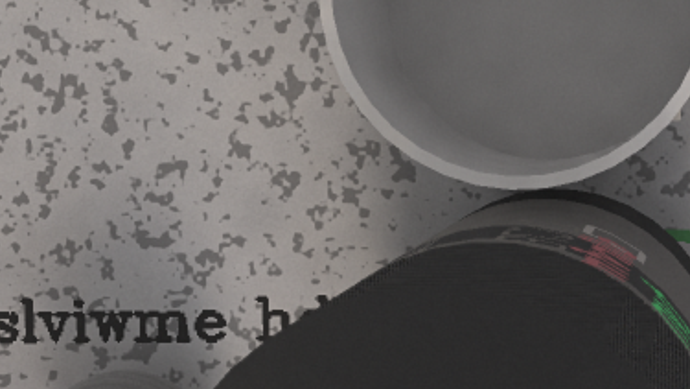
Question: Report the point-to-point distance between the spot at (313, 325) and the spot at (275, 87). Answer in inches. A rough figure will do. Digits only.
Answer: 10

Question: How far is the spot at (552, 249) from where the picture was taken in inches? A rough figure will do. Digits only.
Answer: 14

Question: Quick one: depth of the spot at (313, 325) in inches? A rough figure will do. Digits only.
Answer: 11

Question: How far away does the spot at (275, 87) sit from the point where this was shot in inches? A rough figure will do. Digits only.
Answer: 21

Question: what depth is the spot at (278, 295) at
Answer in inches. A rough figure will do. Digits only.
Answer: 21

Question: Depth estimate for the spot at (414, 120), please. Answer in inches. A rough figure will do. Digits only.
Answer: 19

Question: Say how far the spot at (278, 295) is from the spot at (457, 91). Answer in inches. A rough figure will do. Digits only.
Answer: 3

Question: Give me the range from the camera to the spot at (457, 91). Answer in inches. A rough figure will do. Digits only.
Answer: 20

